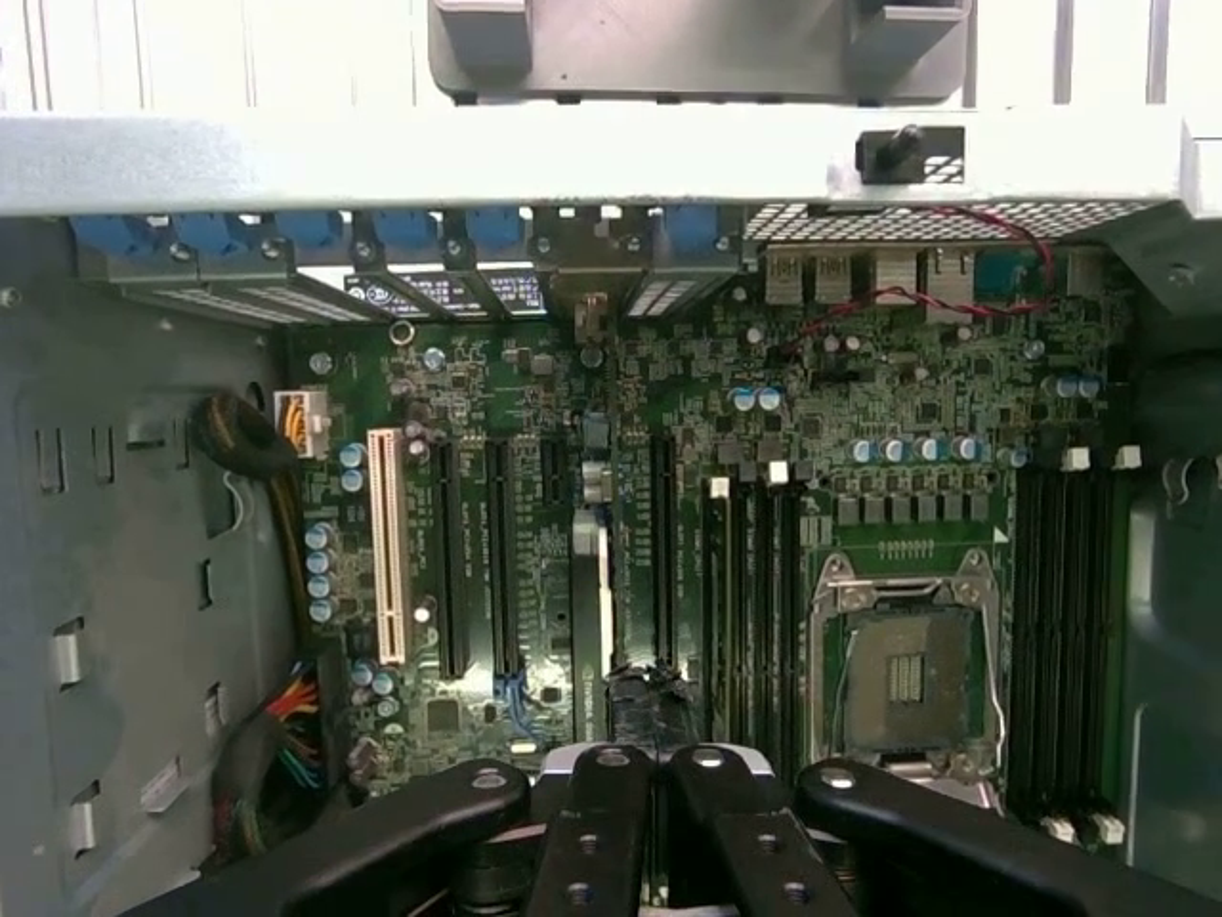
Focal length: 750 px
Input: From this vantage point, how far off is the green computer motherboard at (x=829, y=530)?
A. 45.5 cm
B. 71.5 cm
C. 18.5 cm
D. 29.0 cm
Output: D
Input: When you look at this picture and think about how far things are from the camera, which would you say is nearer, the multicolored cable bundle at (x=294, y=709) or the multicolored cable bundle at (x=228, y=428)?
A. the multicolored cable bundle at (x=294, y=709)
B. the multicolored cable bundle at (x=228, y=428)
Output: B
